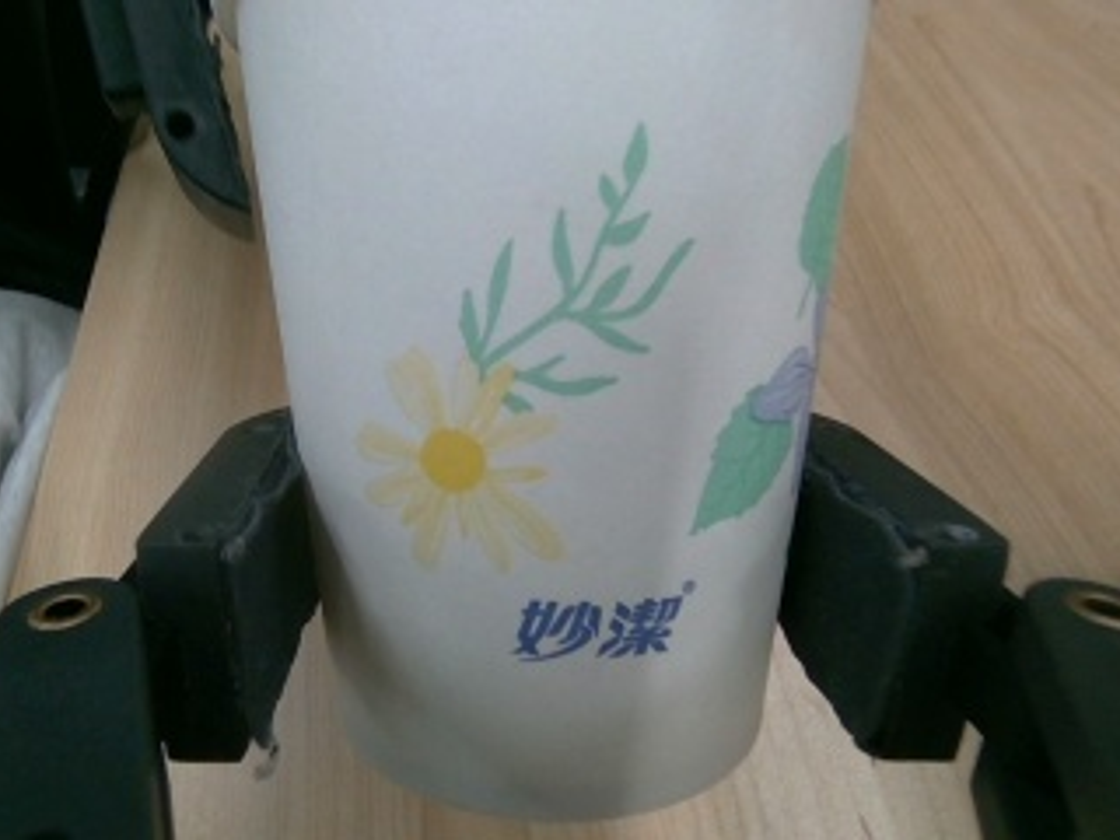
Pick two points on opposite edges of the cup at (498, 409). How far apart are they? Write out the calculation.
Real size ~ 4.9 cm
Opposite edges: (295, 409), (806, 409)
Size in the image = 806 - 295 = 511 px
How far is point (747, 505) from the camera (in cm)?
7.2
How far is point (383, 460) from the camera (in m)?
0.07
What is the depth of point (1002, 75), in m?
0.29
